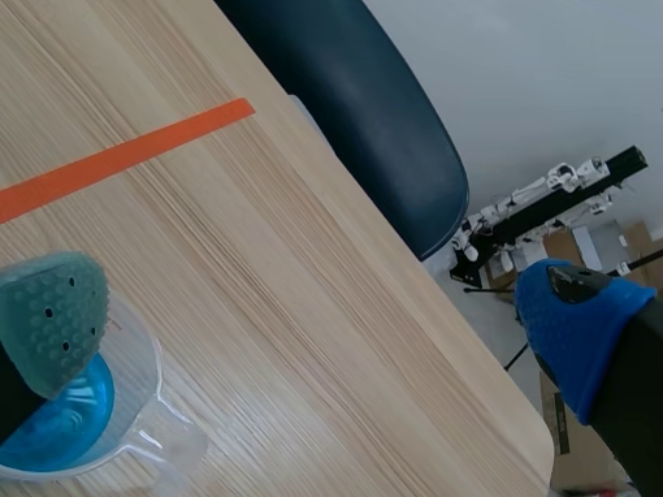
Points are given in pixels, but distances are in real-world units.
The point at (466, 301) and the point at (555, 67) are 943 mm apart.
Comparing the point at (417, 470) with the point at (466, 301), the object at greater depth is the point at (466, 301).
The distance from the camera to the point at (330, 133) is 635 mm.
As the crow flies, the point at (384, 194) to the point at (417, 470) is 310 mm.
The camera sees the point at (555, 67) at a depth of 1344 mm.
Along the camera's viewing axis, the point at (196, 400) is 357 mm out.
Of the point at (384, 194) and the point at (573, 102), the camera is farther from the point at (573, 102).
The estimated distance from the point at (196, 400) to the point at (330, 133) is 384 mm.
